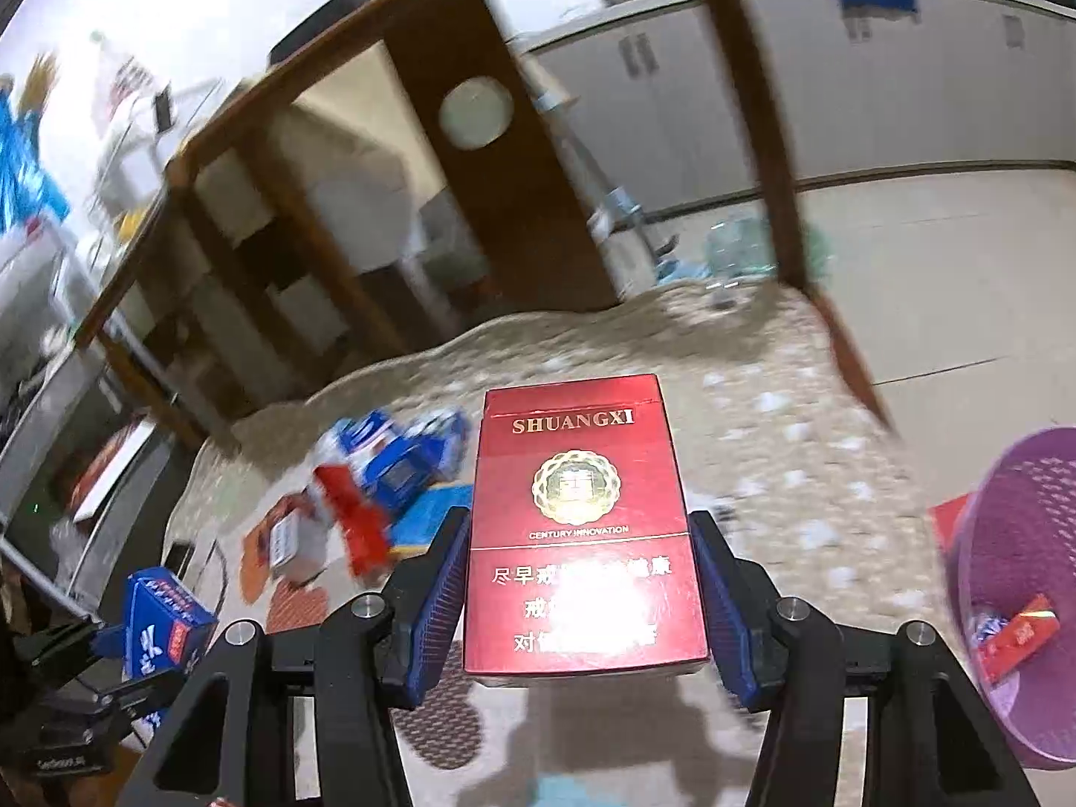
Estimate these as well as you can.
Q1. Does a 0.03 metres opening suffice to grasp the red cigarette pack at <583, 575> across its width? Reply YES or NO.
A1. NO

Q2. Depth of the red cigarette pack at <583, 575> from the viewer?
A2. 9.8 centimetres.

